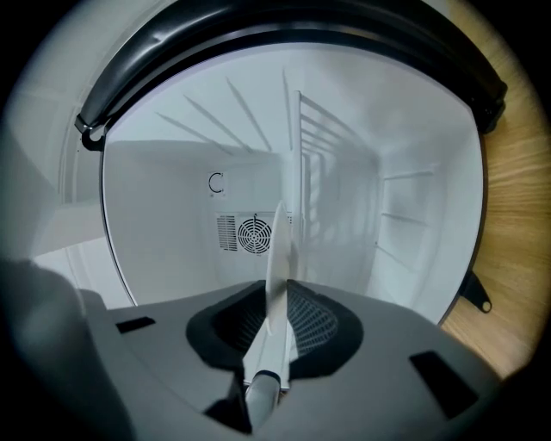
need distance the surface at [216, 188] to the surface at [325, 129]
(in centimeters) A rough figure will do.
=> 25 centimeters
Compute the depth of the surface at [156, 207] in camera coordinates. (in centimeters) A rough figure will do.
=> 17 centimeters
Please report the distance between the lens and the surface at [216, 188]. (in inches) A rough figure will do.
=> 11 inches
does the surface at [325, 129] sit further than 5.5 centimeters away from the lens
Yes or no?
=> Yes
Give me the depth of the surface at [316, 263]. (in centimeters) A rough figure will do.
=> 28 centimeters
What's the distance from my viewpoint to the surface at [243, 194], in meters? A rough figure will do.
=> 0.27 meters
